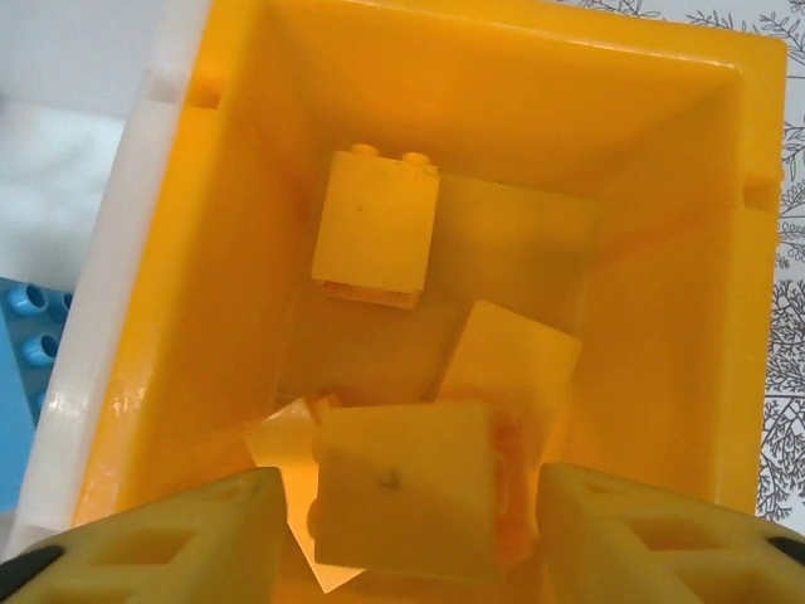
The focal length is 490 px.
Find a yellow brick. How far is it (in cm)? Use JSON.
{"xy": [375, 229], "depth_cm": 13.8}
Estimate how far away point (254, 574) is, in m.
0.077
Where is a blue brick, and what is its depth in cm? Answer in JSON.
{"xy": [32, 311], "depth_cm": 14.3}
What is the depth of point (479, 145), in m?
0.147
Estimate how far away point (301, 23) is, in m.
0.106
